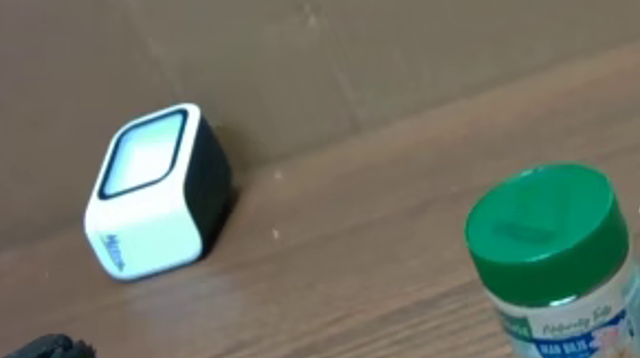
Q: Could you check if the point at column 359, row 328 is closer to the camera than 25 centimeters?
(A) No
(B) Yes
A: A
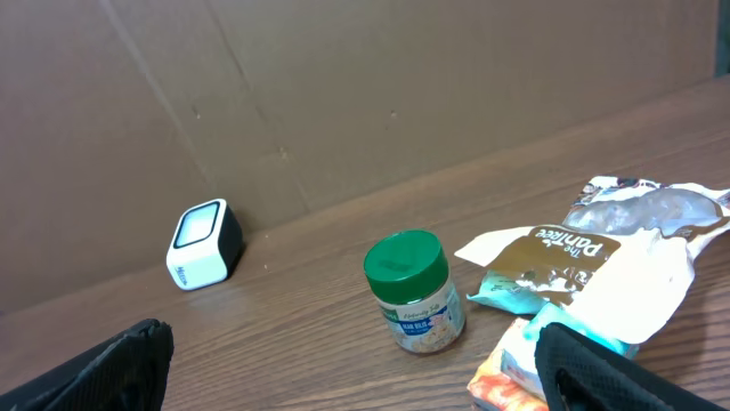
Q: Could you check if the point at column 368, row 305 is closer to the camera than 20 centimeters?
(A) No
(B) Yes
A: A
